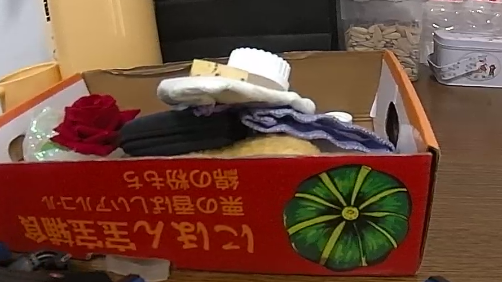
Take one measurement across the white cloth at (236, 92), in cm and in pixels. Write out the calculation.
Physical size ~ 7.9 cm
Edge pixels: (157, 88), (303, 97)
Size in pixels = sqrt((303 - 157)**2 + (97 - 88)**2) = 146 px
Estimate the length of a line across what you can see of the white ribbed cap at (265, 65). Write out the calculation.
Physical size ~ 3.7 cm
Edge pixels: (232, 51), (289, 76)
Size in pixels = sqrt((289 - 232)**2 + (76 - 51)**2) = 62 px
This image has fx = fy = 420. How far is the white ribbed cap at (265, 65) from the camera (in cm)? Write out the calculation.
Distance = focal length * physical size / size in pixels = 420 * 3.7 / 62 = 25.1 cm
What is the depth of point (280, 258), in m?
0.211
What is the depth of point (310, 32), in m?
0.535
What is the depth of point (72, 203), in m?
0.211
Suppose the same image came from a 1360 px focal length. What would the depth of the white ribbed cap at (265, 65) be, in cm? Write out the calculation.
Distance = focal length * physical size / size in pixels = 1360 * 3.7 / 62 = 81.2 cm
